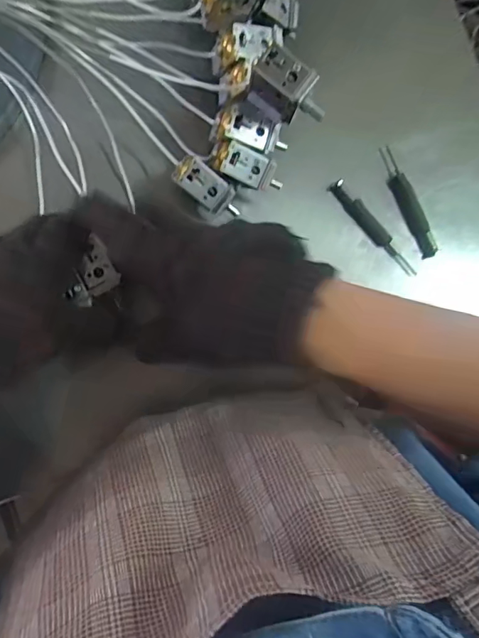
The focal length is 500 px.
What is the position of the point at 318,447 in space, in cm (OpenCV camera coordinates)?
(4.1, 6.6, 25.9)

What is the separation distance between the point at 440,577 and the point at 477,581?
0.013 metres

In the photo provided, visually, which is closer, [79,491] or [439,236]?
[79,491]

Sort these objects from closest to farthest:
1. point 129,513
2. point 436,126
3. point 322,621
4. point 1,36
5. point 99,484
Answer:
point 322,621 < point 129,513 < point 99,484 < point 1,36 < point 436,126

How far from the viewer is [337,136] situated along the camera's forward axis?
16.87 inches

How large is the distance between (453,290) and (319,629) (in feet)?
1.058

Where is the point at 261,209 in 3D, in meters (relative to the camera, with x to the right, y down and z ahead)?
(0.018, -0.090, 0.409)

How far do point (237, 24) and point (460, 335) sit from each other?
0.870 ft

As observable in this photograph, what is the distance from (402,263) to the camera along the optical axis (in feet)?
1.383

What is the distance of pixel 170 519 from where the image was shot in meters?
0.247

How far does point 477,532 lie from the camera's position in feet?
0.670

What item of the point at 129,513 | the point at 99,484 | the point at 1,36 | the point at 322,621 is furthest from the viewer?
the point at 1,36

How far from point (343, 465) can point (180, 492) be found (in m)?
0.085

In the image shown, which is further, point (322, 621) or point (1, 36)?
point (1, 36)

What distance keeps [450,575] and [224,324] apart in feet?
0.494

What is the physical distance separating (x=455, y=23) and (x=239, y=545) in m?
0.483

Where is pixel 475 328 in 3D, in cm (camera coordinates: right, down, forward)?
(15.0, 0.6, 31.9)

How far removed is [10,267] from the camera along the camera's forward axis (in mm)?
294

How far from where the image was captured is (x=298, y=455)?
9.96 inches

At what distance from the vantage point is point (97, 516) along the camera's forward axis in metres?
0.248

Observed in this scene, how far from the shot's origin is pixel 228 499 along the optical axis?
256 mm

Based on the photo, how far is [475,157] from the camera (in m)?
0.434

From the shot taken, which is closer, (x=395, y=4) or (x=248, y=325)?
(x=248, y=325)
